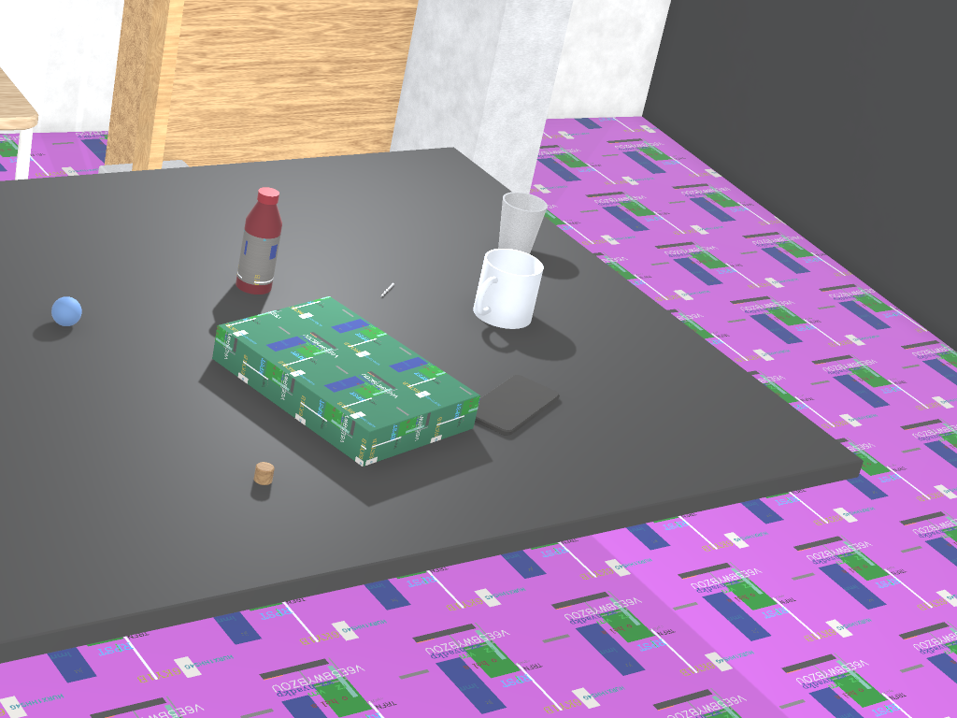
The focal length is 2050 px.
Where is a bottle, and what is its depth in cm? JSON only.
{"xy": [260, 244], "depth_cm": 289.9}
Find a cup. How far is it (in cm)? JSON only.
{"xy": [521, 221], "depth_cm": 317.6}
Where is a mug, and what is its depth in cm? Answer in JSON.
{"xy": [507, 288], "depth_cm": 296.8}
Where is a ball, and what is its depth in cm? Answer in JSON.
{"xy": [66, 311], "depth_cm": 272.1}
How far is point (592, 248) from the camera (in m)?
5.610
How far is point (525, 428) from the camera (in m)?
2.749
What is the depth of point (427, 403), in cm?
264.8
